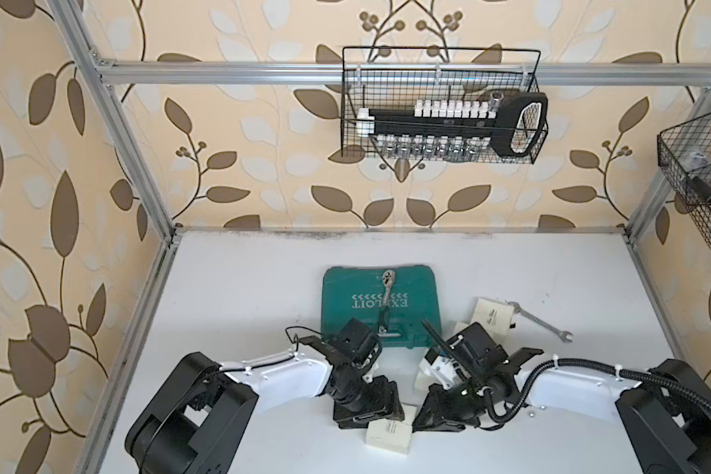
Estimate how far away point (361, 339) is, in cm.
75.8
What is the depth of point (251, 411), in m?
0.494
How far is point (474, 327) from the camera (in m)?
0.769
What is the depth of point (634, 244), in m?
1.262
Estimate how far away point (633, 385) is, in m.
0.516
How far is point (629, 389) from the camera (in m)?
0.515
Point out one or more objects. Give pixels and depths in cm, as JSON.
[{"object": "silver wrench on case", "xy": [388, 278], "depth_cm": 104.8}, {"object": "silver open-end wrench", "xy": [566, 335], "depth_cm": 103.2}]
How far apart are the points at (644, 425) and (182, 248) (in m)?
1.060
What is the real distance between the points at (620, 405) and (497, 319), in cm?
52.3
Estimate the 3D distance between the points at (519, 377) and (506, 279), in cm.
49.0
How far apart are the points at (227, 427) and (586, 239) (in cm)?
103.6
